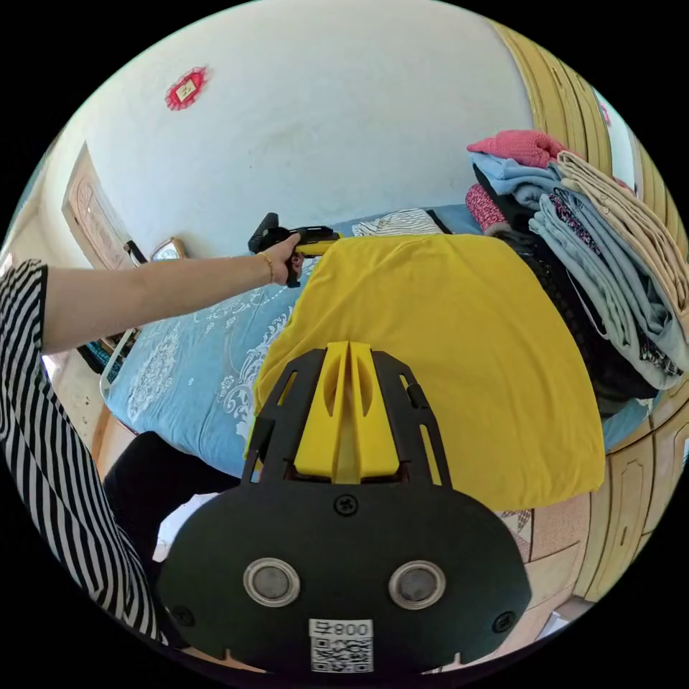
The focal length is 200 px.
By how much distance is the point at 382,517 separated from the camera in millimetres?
42
